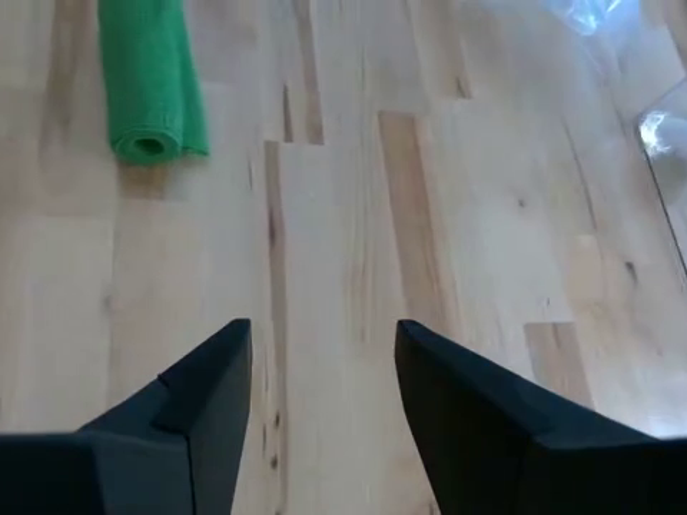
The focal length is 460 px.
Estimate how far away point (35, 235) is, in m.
0.248
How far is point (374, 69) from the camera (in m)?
0.349
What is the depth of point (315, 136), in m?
0.316
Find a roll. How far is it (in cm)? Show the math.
Pixel: (150, 86)
Edges: (105, 84), (196, 74)
Size in pixels = √((196 - 105)² + (84 - 74)²) = 92 px
Real size ≈ 5.5 cm
Depth = focal length × real size / size in pixels = 460 × 5.5 / 92 = 27.5 cm
